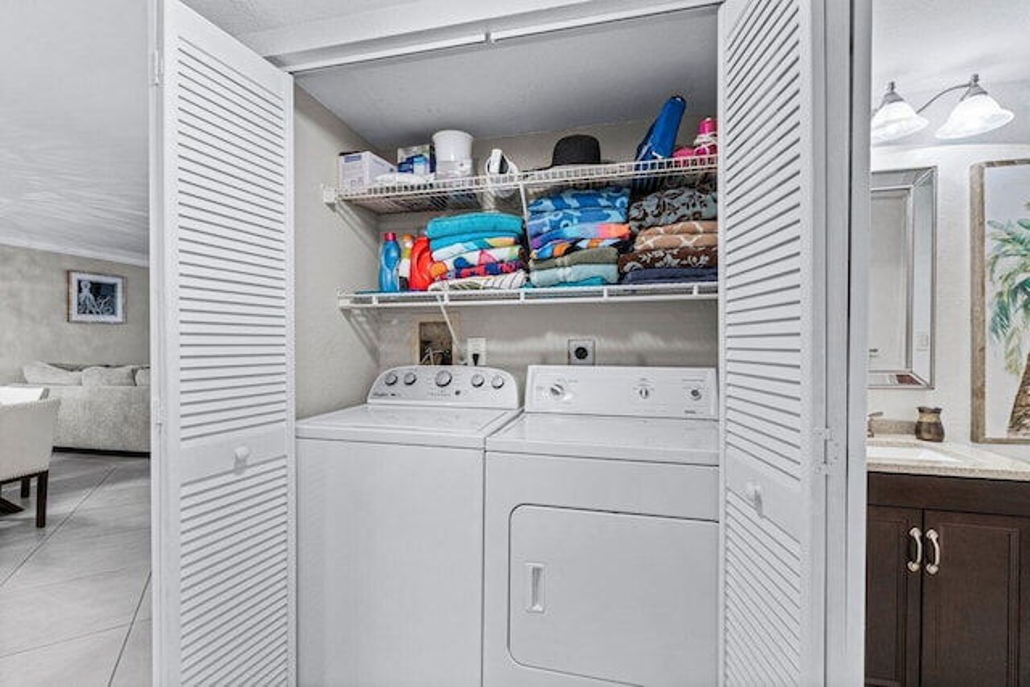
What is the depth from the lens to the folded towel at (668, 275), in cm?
171.6
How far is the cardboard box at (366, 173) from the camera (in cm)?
204.1
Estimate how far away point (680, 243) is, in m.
1.726
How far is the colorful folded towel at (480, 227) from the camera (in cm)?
199.5
